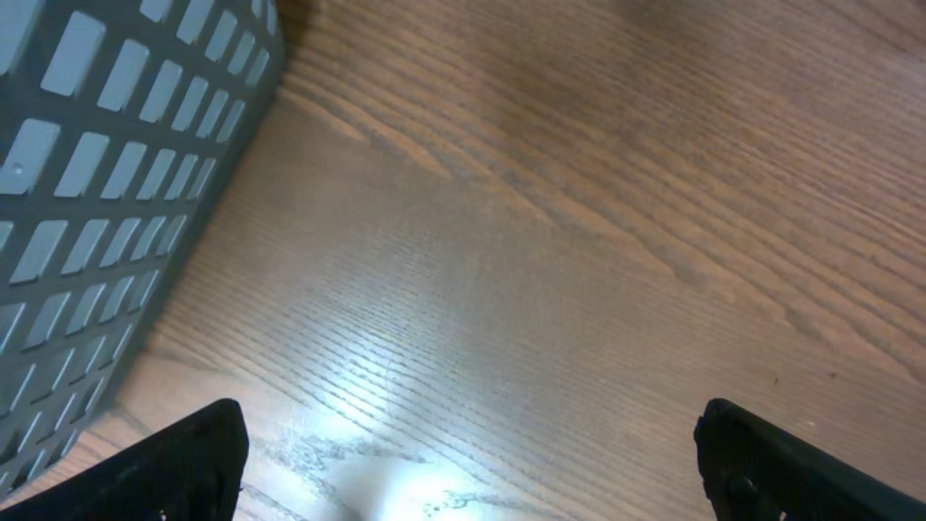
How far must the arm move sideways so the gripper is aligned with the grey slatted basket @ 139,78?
12.4 centimetres left
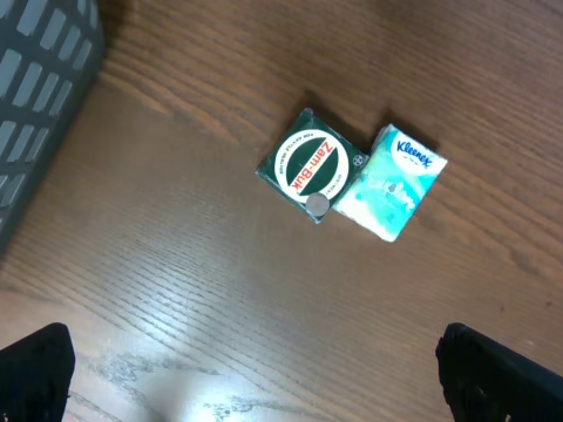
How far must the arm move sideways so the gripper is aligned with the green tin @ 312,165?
4.6 centimetres right
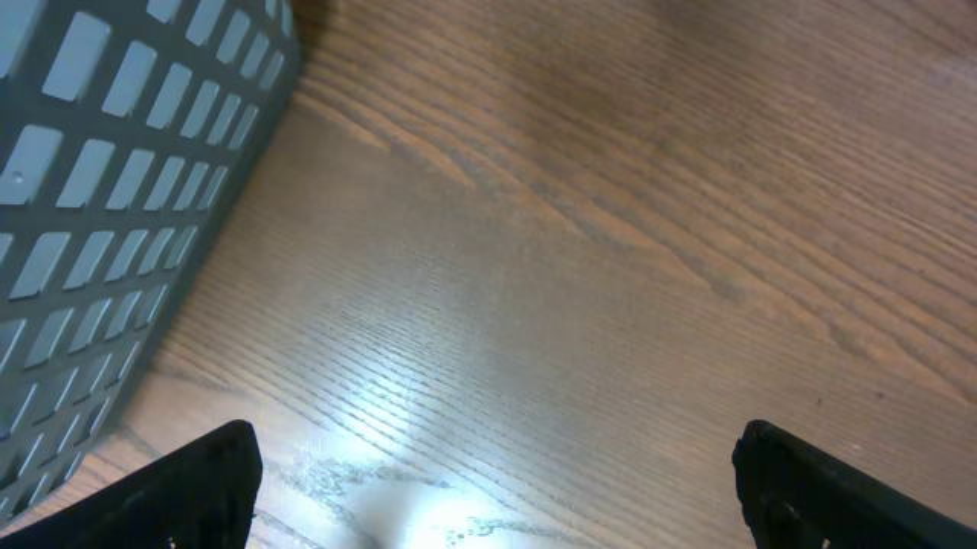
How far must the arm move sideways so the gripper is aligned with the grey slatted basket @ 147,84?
12.4 centimetres left
